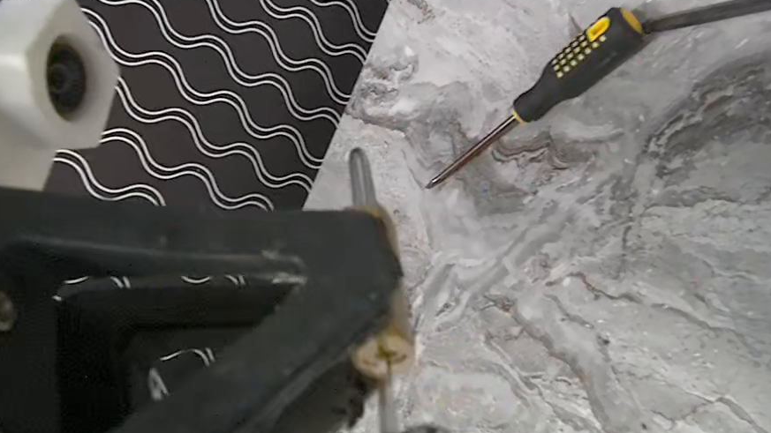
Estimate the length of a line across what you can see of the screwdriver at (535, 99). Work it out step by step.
Actual size ≈ 19.2 cm
Endpoints: (426, 187), (638, 18)
Size in pixels = √((638 − 426)² + (187 − 18)²) = 271 px
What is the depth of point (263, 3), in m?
0.67
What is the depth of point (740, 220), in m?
0.28
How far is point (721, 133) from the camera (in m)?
0.30
